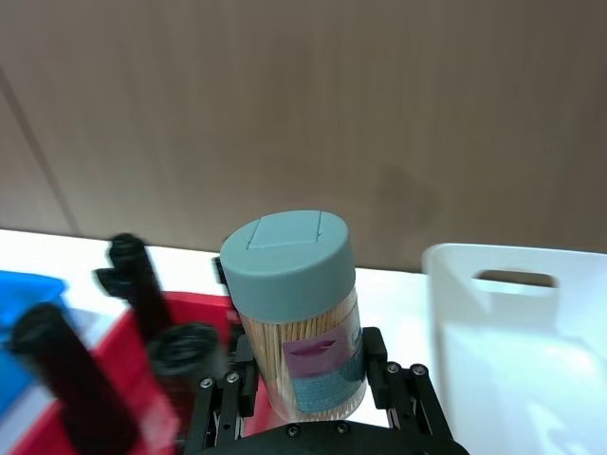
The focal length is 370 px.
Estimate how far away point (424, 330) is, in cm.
44.4
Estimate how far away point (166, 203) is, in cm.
57.1
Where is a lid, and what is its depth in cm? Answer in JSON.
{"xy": [287, 263], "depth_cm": 11.5}
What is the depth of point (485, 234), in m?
0.472
